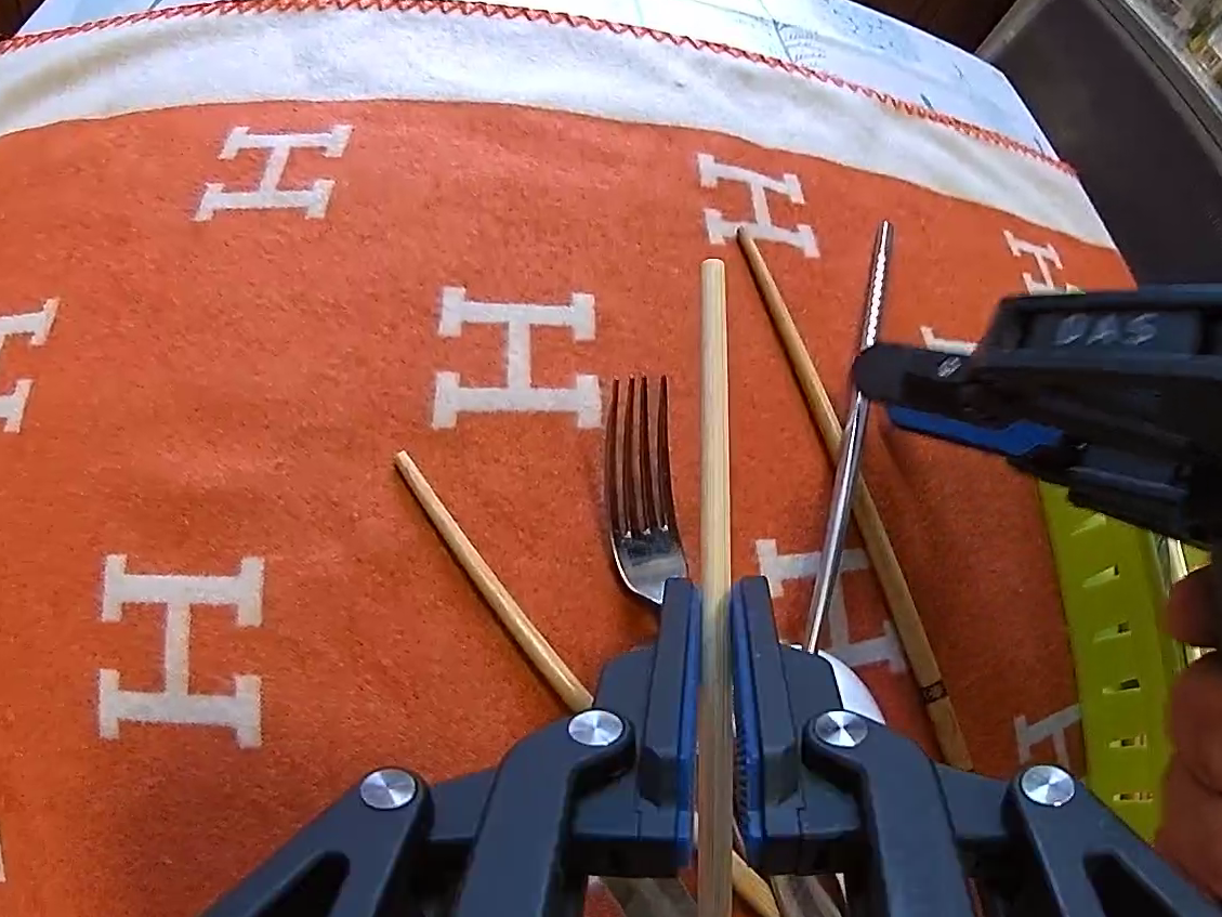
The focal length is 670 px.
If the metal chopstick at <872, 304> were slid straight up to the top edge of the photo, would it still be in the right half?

yes

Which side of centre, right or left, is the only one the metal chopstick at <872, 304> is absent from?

left

